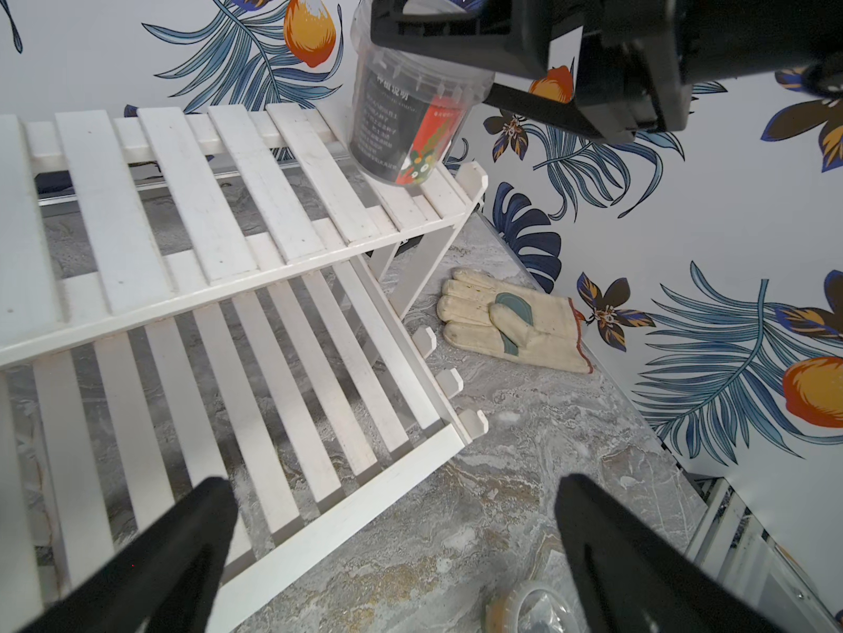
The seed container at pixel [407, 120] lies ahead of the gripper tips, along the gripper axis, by 12.9cm.
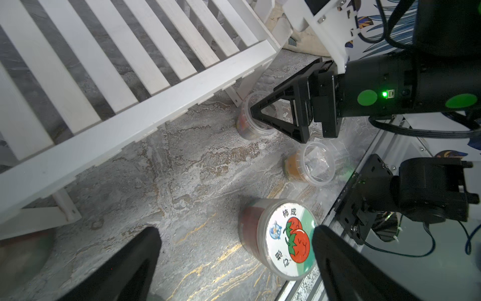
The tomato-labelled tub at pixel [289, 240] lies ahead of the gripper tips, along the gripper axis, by 6.9cm.
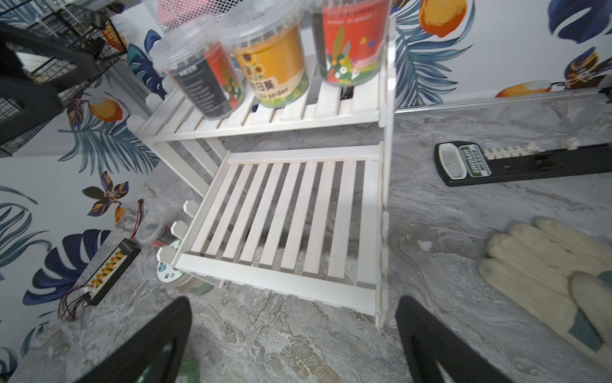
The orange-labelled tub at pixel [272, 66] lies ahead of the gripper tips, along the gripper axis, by 13.5cm.
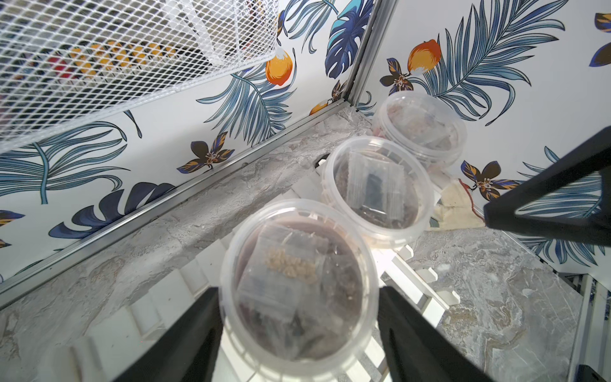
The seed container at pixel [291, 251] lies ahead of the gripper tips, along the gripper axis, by 1.5cm.
